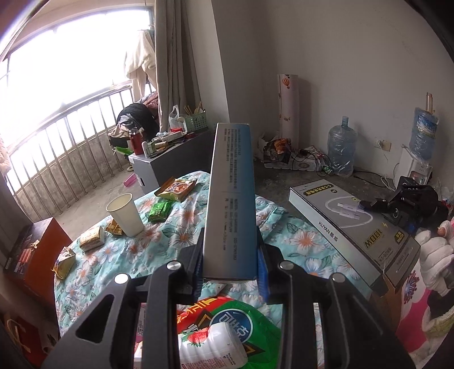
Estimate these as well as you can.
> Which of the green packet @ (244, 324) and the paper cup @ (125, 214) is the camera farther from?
The farther one is the paper cup.
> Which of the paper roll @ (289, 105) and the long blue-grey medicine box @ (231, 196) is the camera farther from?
The farther one is the paper roll.
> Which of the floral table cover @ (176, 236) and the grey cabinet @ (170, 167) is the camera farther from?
The farther one is the grey cabinet.
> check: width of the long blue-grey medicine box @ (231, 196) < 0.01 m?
no
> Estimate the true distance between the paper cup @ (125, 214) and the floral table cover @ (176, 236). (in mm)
121 mm
